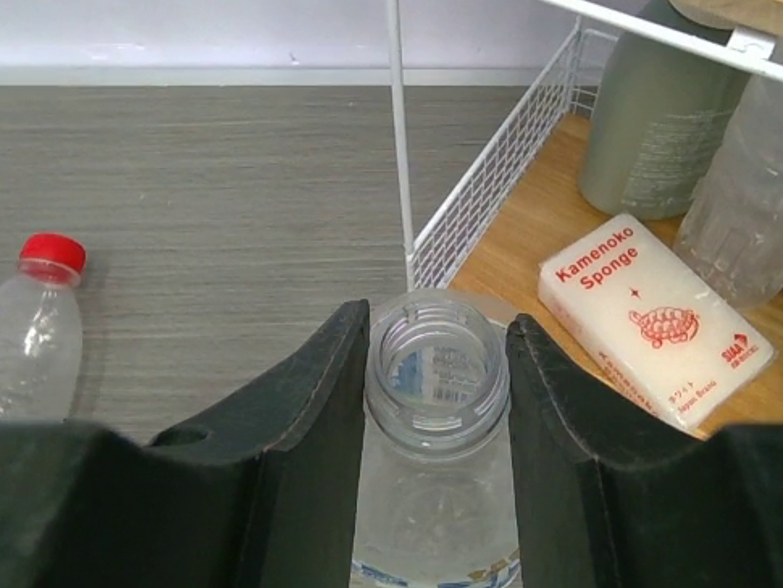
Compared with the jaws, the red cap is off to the left.
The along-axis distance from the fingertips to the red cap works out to 14.4 cm.
